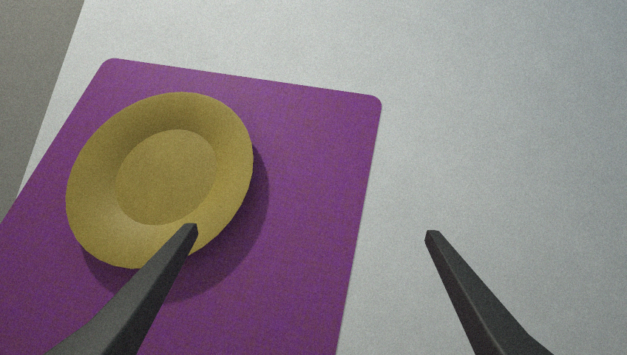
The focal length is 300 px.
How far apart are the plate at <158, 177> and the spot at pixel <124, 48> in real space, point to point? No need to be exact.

19 cm

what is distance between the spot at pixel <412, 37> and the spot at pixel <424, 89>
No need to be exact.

7 cm

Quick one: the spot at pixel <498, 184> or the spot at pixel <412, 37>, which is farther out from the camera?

the spot at pixel <412, 37>

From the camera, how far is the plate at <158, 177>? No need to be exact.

27 cm

